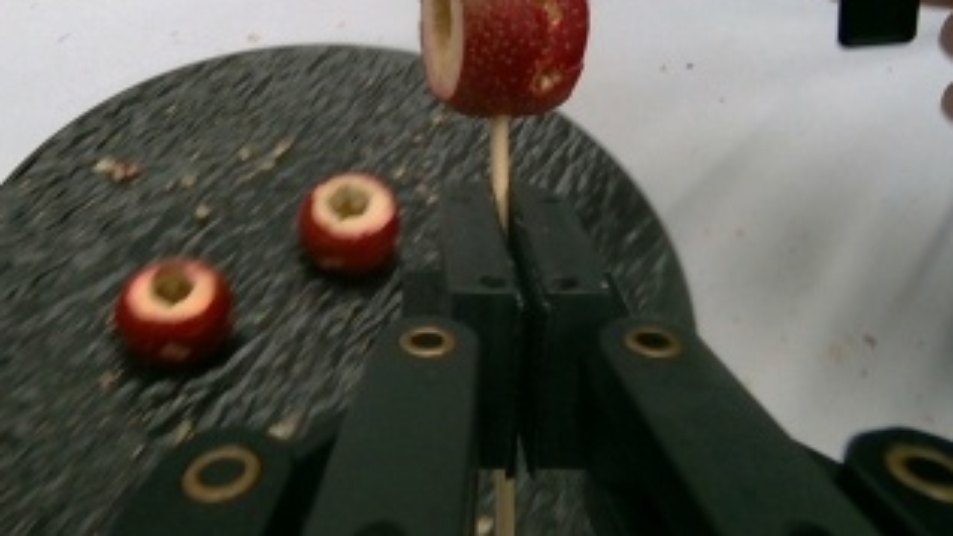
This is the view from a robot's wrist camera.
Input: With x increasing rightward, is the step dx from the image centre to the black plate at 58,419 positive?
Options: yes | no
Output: no
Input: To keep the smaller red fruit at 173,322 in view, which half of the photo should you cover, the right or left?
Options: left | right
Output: right
